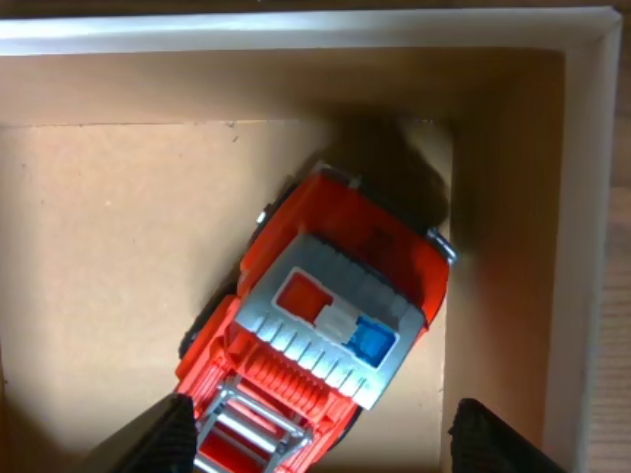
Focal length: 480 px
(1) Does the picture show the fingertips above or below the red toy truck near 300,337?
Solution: below
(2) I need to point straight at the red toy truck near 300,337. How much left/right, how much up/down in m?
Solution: 0.004 meters left / 0.009 meters up
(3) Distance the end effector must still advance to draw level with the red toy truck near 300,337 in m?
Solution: 0.021 meters
